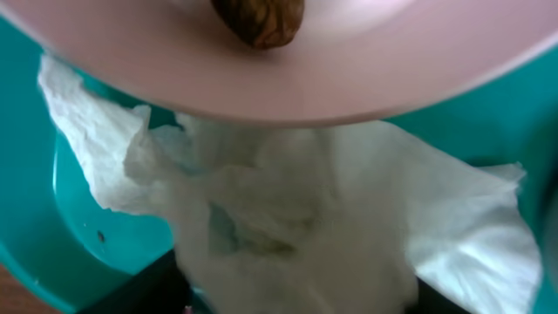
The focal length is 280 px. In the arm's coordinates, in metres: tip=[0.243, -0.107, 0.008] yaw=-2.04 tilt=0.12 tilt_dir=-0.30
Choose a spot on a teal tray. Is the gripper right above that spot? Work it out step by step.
Teal tray: at (493, 126)
Where the gripper would land: (277, 258)
Error right in the picture ≈ 0.070 m
Error up in the picture ≈ 0.043 m
Picture right, in the arm's axes = (cos(yaw), sin(yaw)) = (cos(-2.04), sin(-2.04)) = (-0.452, -0.892)
Picture up, in the arm's axes = (-sin(yaw), cos(yaw)) = (0.892, -0.452)
Move = error right × picture right + error up × picture up = 0.070 × (-0.452, -0.892) + 0.043 × (0.892, -0.452) = (0.007, -0.082) m
New position = tip + move = (0.243, -0.107) + (0.007, -0.082) = (0.250, -0.189) m
Distance to move = √(0.007² + (-0.082)²) = 0.082 m
Lined up (within 0.02 m)? 0.082 ≥ 0.02, so no
